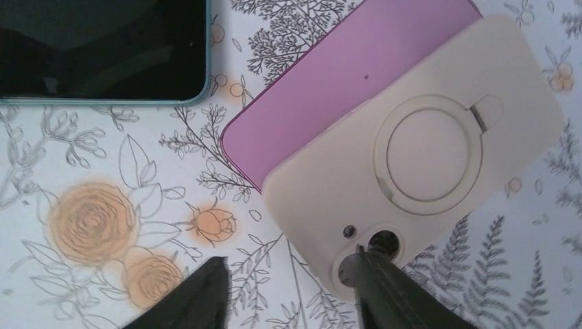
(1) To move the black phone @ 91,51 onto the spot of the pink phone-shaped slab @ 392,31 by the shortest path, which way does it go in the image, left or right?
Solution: right
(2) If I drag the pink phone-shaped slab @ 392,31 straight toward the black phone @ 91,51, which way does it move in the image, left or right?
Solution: left
